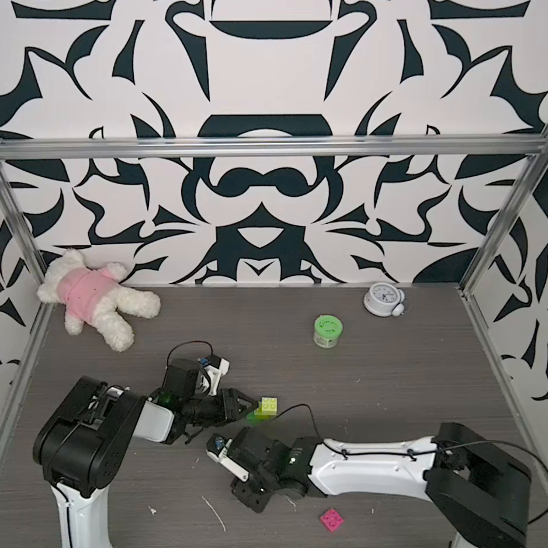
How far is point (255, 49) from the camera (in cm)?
82.0
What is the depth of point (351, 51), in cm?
82.3
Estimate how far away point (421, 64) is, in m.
0.844
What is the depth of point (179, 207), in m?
1.089
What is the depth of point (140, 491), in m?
0.876
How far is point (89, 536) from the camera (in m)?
0.591
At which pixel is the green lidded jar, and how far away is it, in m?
(328, 328), 1.080 m
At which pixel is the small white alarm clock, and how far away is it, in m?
(385, 299), 1.156 m
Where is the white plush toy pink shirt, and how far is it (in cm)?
(88, 294), 108.0 cm
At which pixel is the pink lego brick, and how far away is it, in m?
(331, 520), 0.821 m
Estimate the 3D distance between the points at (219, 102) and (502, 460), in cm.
80.1
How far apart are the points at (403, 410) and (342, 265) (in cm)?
43.7
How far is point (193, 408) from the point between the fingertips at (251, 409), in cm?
16.0
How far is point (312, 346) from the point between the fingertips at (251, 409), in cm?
24.8
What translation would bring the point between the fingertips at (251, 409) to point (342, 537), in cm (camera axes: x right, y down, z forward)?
16.5, 21.2, -14.5
